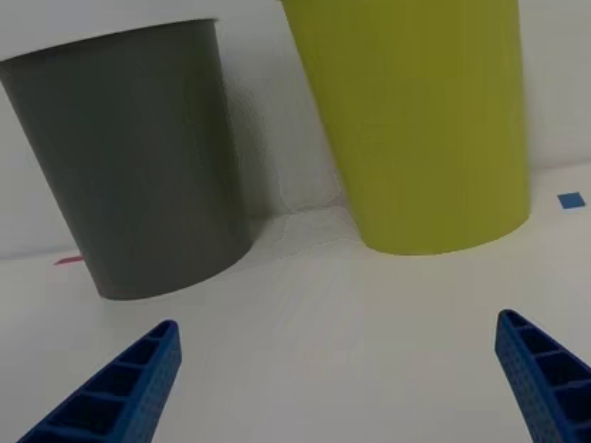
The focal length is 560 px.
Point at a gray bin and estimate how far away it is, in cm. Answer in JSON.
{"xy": [142, 162], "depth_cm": 47.2}
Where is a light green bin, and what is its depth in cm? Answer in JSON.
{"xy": [418, 100], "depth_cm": 42.1}
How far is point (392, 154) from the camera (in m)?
0.442
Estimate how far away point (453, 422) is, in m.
0.265
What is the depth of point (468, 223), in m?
0.451
